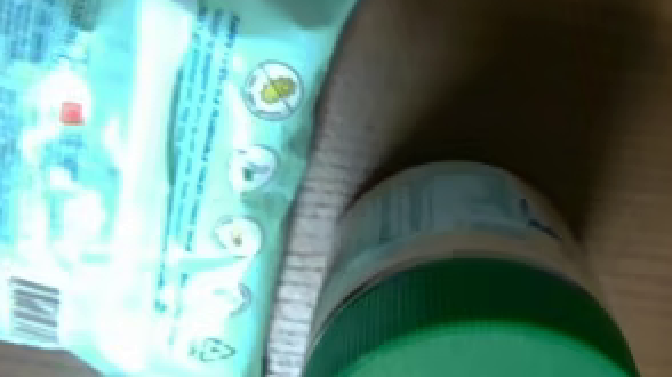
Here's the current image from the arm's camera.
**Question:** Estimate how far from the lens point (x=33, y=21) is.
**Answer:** The depth is 15.9 cm.

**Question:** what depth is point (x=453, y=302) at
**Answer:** About 12.0 cm from the camera.

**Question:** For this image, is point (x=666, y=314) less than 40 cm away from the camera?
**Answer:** yes

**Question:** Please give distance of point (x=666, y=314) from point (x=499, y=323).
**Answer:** Close to 11.0 cm.

